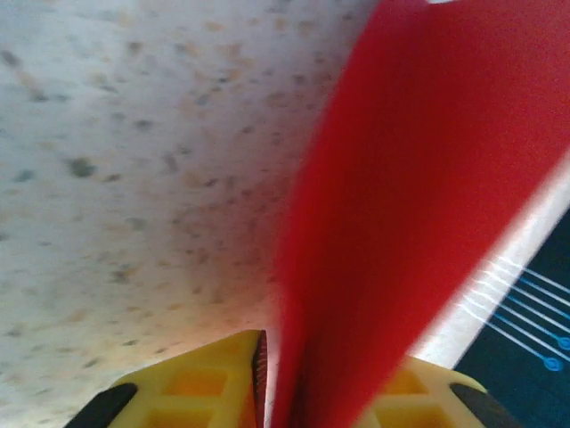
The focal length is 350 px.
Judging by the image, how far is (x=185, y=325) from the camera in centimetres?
9.0

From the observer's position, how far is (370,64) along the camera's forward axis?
8.4 centimetres

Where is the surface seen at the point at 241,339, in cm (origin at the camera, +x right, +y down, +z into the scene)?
(-1.1, 2.9, 8.3)

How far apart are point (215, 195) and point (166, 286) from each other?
0.024 metres

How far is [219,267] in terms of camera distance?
3.49 inches

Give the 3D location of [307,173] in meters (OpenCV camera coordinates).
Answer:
(0.006, -0.012, 0.094)

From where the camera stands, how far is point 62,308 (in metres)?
0.066

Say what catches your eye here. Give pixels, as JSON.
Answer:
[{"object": "paper", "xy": [419, 178]}]

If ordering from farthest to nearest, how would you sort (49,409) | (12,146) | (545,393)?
(545,393), (49,409), (12,146)

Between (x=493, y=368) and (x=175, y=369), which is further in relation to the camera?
(x=493, y=368)

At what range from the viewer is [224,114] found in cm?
7.0

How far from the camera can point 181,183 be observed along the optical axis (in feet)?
0.231

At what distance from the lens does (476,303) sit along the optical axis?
0.377m

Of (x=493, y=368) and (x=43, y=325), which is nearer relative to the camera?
(x=43, y=325)

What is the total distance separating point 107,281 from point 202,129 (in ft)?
0.117

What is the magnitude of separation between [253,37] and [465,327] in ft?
1.391

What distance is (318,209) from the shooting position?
0.303 ft

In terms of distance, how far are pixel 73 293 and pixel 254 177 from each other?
0.145 ft
